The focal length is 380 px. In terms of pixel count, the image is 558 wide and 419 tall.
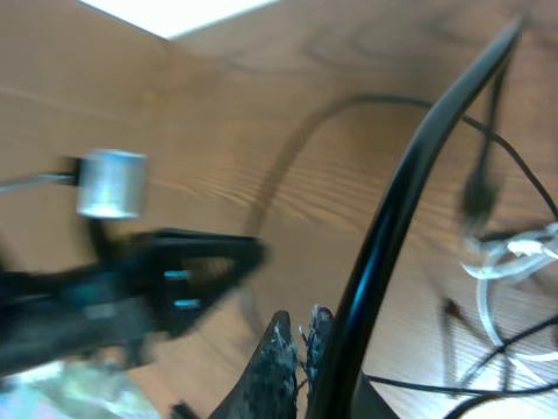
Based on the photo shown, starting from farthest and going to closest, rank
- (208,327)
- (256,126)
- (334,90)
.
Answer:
1. (208,327)
2. (256,126)
3. (334,90)

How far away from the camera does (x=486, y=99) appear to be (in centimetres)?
36.7

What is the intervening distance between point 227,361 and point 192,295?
1.340ft

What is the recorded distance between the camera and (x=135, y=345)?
24.7cm

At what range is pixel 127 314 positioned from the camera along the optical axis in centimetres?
24.6

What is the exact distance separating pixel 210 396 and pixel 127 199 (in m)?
0.521

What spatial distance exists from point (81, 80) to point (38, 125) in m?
0.131

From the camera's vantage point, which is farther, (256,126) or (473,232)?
(256,126)

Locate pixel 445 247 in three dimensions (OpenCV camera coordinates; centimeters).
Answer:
(17.3, 3.9, 38.4)

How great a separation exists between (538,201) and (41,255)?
0.927m

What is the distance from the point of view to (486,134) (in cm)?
36.5

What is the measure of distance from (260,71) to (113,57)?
43.4cm

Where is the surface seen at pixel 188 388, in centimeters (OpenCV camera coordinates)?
(-16.5, 32.8, 70.0)

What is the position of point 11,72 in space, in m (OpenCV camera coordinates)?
(-0.530, -0.271, 0.762)

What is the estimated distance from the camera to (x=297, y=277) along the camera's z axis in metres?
0.531

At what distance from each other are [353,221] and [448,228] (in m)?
0.119

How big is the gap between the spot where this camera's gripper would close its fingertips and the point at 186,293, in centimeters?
18.3

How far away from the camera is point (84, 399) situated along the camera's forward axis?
969mm

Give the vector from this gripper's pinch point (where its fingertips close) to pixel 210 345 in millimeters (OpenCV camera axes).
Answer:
(-122, 202, 568)

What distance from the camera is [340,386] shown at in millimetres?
60

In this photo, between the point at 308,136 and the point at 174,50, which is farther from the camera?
the point at 174,50

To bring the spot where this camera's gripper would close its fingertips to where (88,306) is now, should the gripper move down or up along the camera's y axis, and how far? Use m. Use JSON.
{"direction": "down", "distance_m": 0.028}

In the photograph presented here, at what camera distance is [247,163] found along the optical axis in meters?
0.639

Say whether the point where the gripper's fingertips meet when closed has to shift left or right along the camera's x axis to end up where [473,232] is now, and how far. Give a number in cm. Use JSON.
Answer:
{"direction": "right", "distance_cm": 18.9}

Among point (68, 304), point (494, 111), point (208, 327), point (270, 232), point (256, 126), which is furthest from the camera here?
point (208, 327)

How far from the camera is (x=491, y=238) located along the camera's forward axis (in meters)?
0.353

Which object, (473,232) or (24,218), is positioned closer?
(473,232)
